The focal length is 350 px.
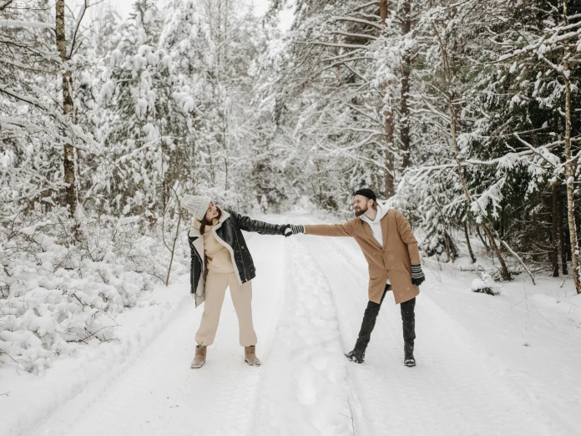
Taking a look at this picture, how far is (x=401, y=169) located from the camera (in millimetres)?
12051

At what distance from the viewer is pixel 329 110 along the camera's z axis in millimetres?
13344

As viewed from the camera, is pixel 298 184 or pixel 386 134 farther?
pixel 298 184

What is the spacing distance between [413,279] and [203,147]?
1272 cm

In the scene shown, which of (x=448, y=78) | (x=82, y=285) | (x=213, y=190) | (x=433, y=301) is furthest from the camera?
(x=213, y=190)

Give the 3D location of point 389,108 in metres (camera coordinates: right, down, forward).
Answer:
(3.07, -3.40, 10.85)

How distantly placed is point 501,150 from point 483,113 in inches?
39.0

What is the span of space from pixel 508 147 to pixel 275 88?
771 centimetres

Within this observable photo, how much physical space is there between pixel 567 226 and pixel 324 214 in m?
19.1

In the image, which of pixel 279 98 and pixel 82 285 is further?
pixel 279 98

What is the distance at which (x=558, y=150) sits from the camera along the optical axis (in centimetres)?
765

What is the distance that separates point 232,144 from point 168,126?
974cm

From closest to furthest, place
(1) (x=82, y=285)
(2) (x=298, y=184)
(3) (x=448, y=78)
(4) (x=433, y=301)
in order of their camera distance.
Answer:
(1) (x=82, y=285) < (4) (x=433, y=301) < (3) (x=448, y=78) < (2) (x=298, y=184)

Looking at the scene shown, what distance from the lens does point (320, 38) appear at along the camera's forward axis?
11.6 meters

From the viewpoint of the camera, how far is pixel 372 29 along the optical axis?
1282 centimetres

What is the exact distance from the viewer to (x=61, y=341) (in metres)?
4.04

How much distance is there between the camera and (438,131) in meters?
10.6

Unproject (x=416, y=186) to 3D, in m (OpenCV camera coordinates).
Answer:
(3.09, -0.77, 8.55)

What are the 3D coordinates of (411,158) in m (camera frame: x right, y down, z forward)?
(4.56, -2.24, 13.14)

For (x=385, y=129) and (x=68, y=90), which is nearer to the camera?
(x=68, y=90)

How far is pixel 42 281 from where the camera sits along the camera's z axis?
16.2 feet

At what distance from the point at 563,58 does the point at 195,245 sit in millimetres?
7353

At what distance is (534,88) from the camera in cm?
719
